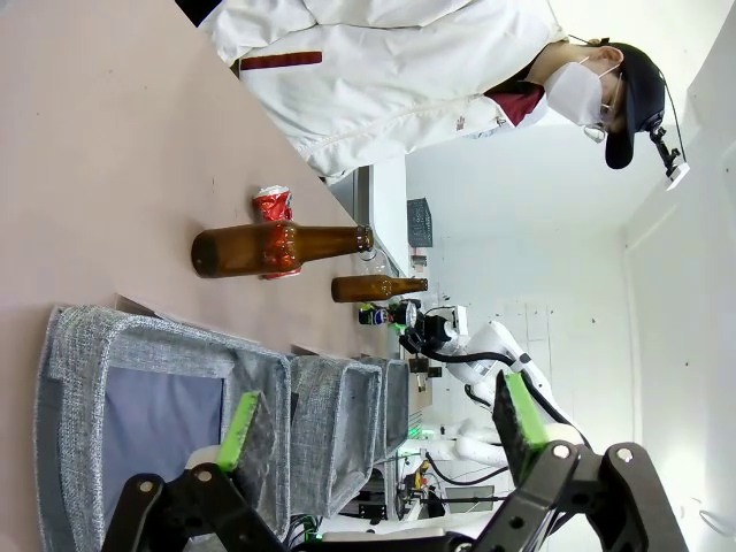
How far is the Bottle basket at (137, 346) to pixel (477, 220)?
Around 3.47 meters, point to point.
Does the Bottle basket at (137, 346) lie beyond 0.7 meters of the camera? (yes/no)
no
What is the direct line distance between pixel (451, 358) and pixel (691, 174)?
Around 2.23 meters.
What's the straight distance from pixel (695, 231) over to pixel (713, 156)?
Somewhere around 0.56 meters.
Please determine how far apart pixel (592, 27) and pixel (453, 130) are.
approx 1.47 meters
